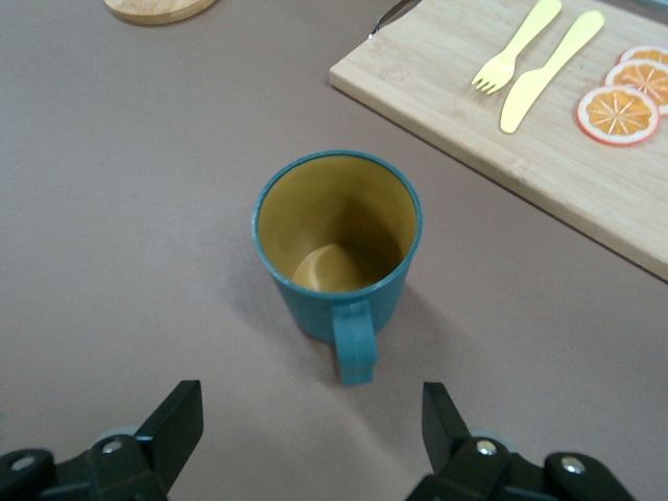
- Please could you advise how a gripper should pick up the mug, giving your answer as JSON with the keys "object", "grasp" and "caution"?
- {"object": "blue mug", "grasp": "close the fingers on either side of the handle or pinch the rim wall", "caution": "grip gently and keep it upright"}
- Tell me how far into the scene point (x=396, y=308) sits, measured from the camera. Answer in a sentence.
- Point (x=396, y=308) sits 0.274 m from the camera.
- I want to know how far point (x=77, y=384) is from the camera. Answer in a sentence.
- The depth of point (x=77, y=384) is 0.259 m.
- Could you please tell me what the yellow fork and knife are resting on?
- The yellow fork and knife are resting on a wooden cutting board.
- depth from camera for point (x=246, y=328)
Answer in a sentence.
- Looking through the camera, point (x=246, y=328) is about 0.271 m away.
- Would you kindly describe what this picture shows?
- A blue mug with a yellowish interior stands on a grey-brown surface, near a wooden board holding yellow cutlery and citrus slices, with black gripper fingers at the bottom edge.
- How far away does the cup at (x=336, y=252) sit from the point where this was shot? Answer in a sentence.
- The estimated depth of the cup at (x=336, y=252) from the camera is 0.292 m.
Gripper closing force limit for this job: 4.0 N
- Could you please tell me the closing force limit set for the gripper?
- 4.0 N
